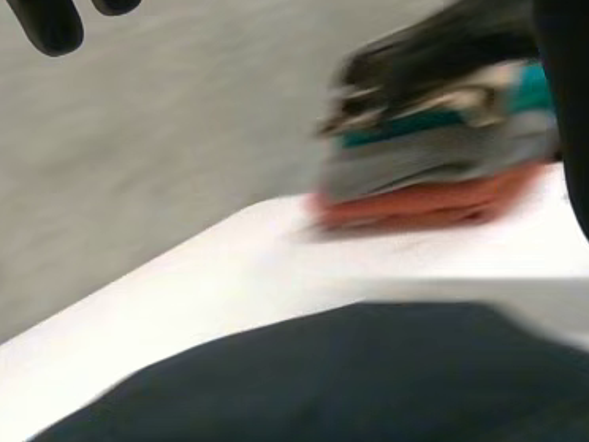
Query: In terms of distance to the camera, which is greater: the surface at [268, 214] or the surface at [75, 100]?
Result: surface at [268, 214]
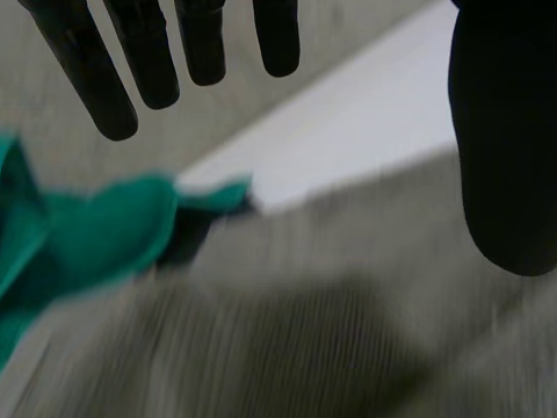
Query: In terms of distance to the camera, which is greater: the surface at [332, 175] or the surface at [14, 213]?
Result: surface at [332, 175]
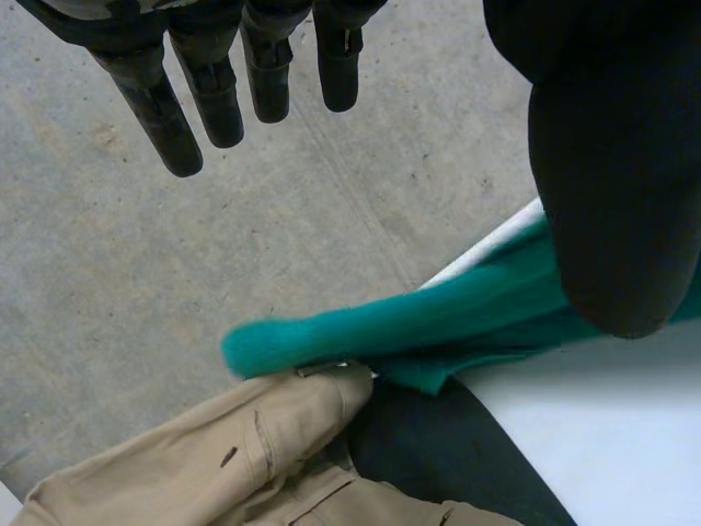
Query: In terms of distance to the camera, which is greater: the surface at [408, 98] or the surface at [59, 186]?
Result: surface at [408, 98]
